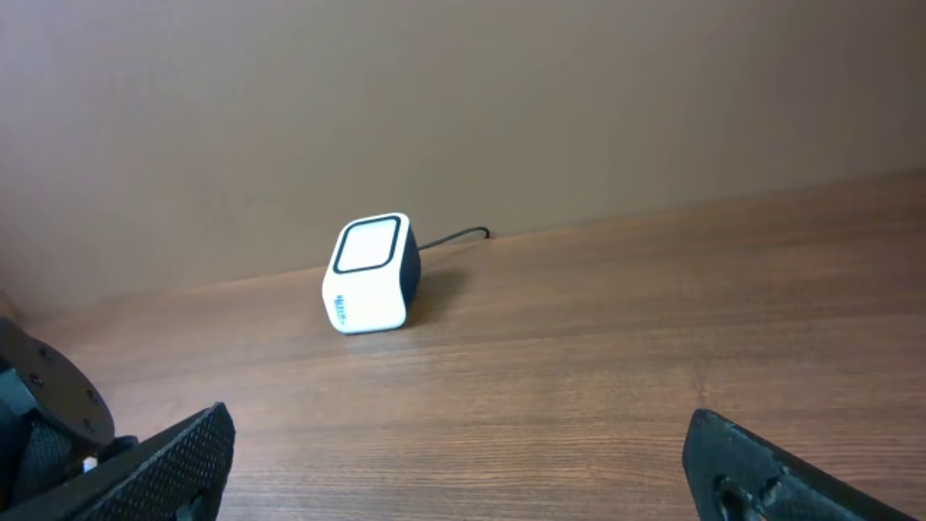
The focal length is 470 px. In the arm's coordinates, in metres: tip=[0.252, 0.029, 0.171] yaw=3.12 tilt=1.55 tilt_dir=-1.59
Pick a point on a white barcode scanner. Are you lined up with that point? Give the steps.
White barcode scanner: at (374, 267)
Spot straight below the gripper: below the image
Gap right in the image ≈ -0.126 m
Gap up in the image ≈ 0.370 m
Image right, in the arm's axes = (cos(yaw), sin(yaw)) = (cos(3.12), sin(3.12)) = (-1.000, 0.022)
Image up, in the arm's axes = (-sin(yaw), cos(yaw)) = (-0.022, -1.000)
Move = gap right × image right + gap up × image up = -0.126 × (-1.000, 0.022) + 0.370 × (-0.022, -1.000) = (0.118, -0.373) m
Goal = tip + move = (0.252, 0.029) + (0.118, -0.373) = (0.370, -0.344) m
Length of the move = √(0.118² + (-0.373)²) = 0.391 m
Lined up (within 0.02 m)? 0.391 ≥ 0.02, so no
